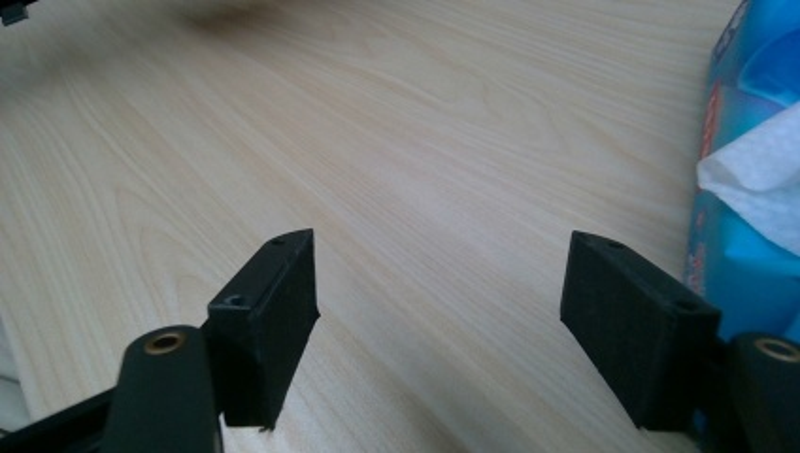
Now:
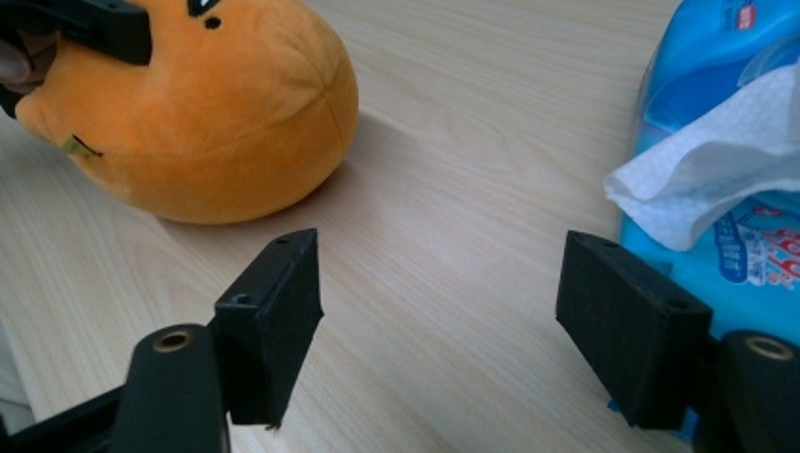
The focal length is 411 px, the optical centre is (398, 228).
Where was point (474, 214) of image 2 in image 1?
[516, 199]
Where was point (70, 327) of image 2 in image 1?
[70, 318]
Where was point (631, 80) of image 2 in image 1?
[698, 44]
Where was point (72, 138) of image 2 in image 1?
moved
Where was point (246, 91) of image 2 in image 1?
moved
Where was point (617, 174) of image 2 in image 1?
[719, 157]
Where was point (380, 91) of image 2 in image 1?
[406, 58]
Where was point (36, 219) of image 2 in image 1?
[37, 199]
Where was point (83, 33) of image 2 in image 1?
moved
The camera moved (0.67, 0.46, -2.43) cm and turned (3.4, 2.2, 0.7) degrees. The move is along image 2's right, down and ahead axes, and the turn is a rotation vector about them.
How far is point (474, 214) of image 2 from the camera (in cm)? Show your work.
In image 1: (516, 199)
Lens distortion: small
Without the rotation = (516, 199) rotated by (-3.4, -2.2, -0.7) degrees = (499, 222)
Disparity in x = 499 − 474 = 25 px
Pixels from centre = 499 − 398 = 101 px
Depth = (focal length × move right − pixels from centre × move ahead) ÷ disparity = (411 × 0.67 − 101 × (-2.43)) ÷ 25 = (275.37 − (-245.43)) ÷ 25 = 520.8 ÷ 25 = 20.8 cm
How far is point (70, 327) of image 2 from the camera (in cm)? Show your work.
In image 1: (70, 318)
Lens distortion: small
Without the rotation = (70, 318) rotated by (-3.4, -2.2, -0.7) degrees = (39, 352)
Disparity in x = 39 − 70 = -31 px
Pixels from centre = 39 − 398 = -359 px
Depth = (focal length × move right − pixels from centre × move ahead) ÷ disparity = (411 × 0.67 − (-359) × (-2.43)) ÷ (-31) = (275.37 − 872.37) ÷ (-31) = -597 ÷ (-31) = 19.3 cm
